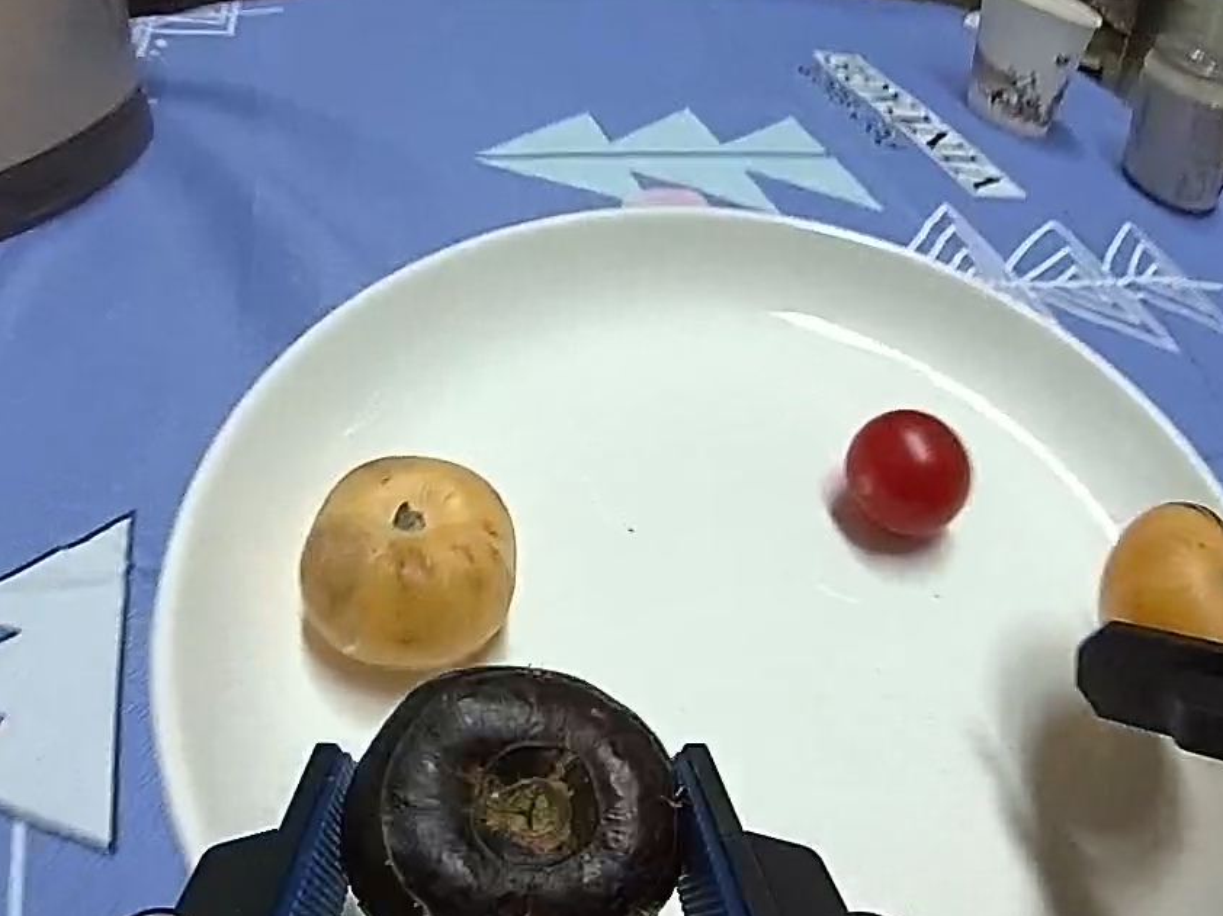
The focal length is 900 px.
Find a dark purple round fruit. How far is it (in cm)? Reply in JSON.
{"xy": [513, 800], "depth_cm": 10.3}
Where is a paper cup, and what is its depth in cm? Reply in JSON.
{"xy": [1037, 28], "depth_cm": 35.8}
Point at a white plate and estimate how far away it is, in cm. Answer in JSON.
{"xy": [658, 382], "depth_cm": 23.6}
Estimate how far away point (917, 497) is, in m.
0.189
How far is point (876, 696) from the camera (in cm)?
18.0
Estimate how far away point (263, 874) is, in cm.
9.0
